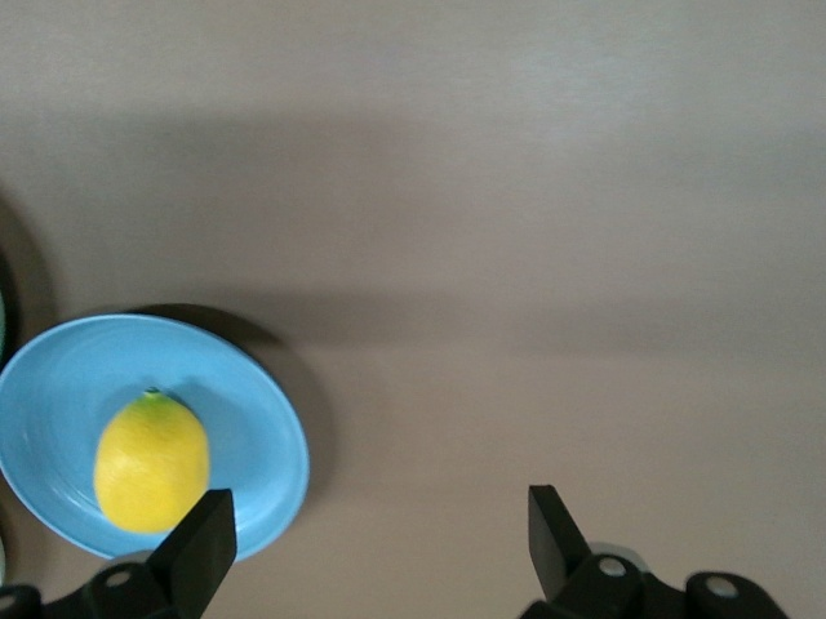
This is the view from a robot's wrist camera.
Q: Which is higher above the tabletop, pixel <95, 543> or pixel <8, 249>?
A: Pixel <95, 543>.
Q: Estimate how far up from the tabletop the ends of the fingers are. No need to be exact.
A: 0.16 metres.
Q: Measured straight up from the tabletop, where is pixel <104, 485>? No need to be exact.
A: 0.06 metres.
